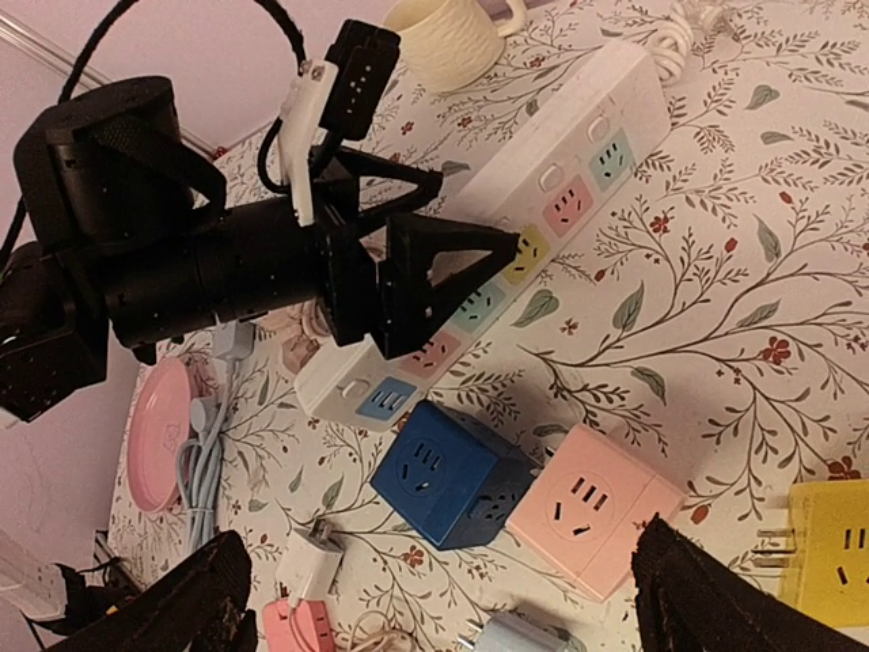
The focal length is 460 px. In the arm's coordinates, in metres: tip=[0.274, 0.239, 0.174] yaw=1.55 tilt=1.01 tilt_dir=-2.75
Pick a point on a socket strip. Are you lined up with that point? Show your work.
Socket strip: at (541, 189)
Where the gripper would land, going straight down: (581, 538)
Error right in the image ≈ 0.004 m
Error up in the image ≈ 0.180 m
Image right, in the arm's axes = (cos(yaw), sin(yaw)) = (cos(1.55), sin(1.55)) = (0.021, 1.000)
Image up, in the arm's axes = (-sin(yaw), cos(yaw)) = (-1.000, 0.021)
Move = error right * image right + error up * image up = 0.004 * (0.021, 1.000) + 0.180 * (-1.000, 0.021) = (-0.180, 0.008) m
Goal = tip + move = (0.274, 0.239) + (-0.180, 0.008) = (0.094, 0.247) m
Distance to move = sqrt((-0.180)^2 + 0.008^2) = 0.180 m
Lined up (within 0.02 m)? 0.180 >= 0.02, so no
